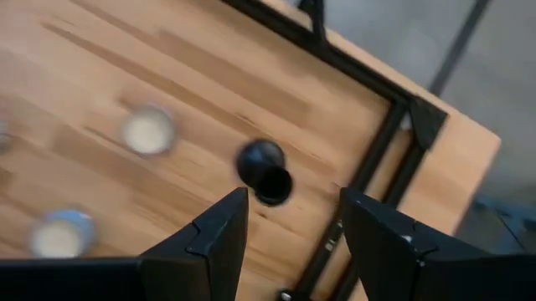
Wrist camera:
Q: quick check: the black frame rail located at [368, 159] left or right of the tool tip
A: That's right.
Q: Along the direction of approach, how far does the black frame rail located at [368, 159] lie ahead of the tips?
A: Close to 26.5 centimetres.
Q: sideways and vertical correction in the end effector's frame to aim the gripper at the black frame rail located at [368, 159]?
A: Move 12.5 centimetres right and 9.4 centimetres down.
